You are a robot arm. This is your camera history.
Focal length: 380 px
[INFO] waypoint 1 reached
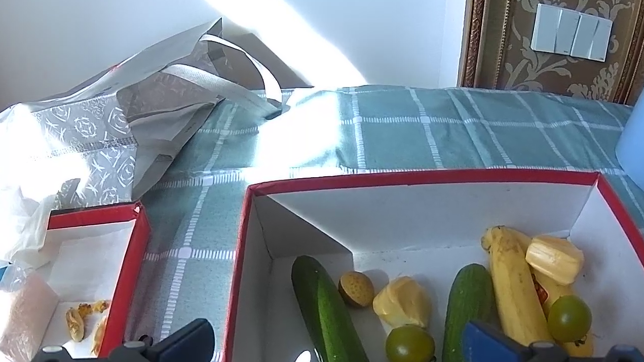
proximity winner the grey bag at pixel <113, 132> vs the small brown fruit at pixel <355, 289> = the small brown fruit
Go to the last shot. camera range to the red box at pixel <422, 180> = 11.2 inches
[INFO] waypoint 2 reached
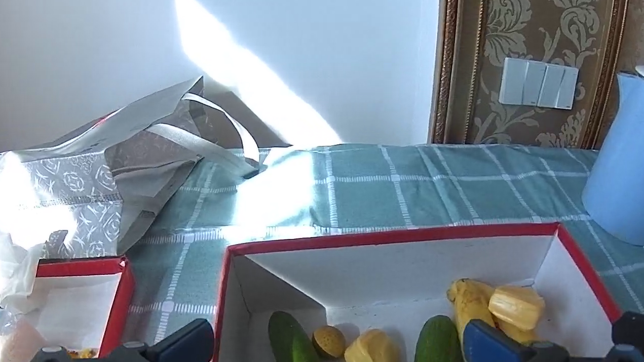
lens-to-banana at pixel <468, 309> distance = 11.9 inches
